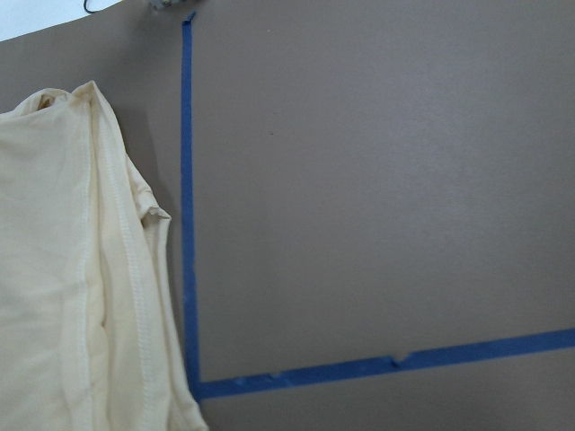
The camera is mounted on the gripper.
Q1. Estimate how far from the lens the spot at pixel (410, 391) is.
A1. That's 23.8 cm.

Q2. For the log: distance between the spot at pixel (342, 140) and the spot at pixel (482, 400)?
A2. Best guess: 19.7 cm.

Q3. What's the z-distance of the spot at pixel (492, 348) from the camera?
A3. 24.0 cm or so.

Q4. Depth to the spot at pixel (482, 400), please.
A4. Its depth is about 23.0 cm.

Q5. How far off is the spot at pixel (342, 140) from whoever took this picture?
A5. 32.2 cm, roughly.

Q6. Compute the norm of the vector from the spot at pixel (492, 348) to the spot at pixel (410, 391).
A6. I get 5.4 cm.

